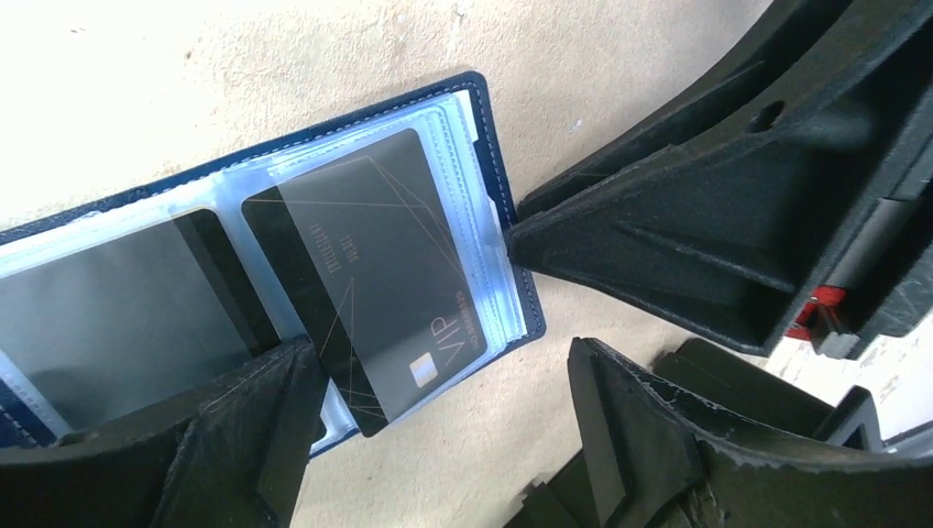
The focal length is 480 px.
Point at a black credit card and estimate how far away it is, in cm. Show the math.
Pixel: (351, 228)
Edges: (302, 320), (453, 244)
Apparent span = √((453 − 302)² + (320 − 244)²) = 169 px
Actual span ≈ 5.1 cm
Depth = focal length × actual span ÷ apparent span = 480 × 5.1 ÷ 169 = 14.5 cm
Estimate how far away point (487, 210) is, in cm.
16.1
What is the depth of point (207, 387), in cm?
9.7
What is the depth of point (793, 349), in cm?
29.6
